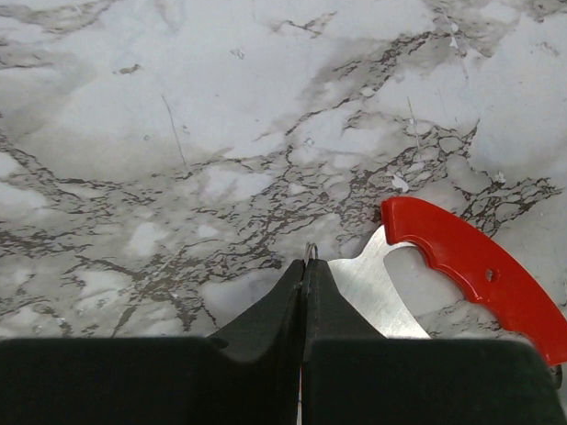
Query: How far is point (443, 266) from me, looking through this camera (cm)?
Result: 16.9 cm.
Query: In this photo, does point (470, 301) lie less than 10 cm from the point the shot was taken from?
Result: No.
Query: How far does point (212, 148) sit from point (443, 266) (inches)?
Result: 4.4 in.
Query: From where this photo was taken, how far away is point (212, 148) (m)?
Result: 0.172 m.
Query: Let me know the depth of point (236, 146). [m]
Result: 0.174 m.
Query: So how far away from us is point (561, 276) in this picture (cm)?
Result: 18.4 cm.
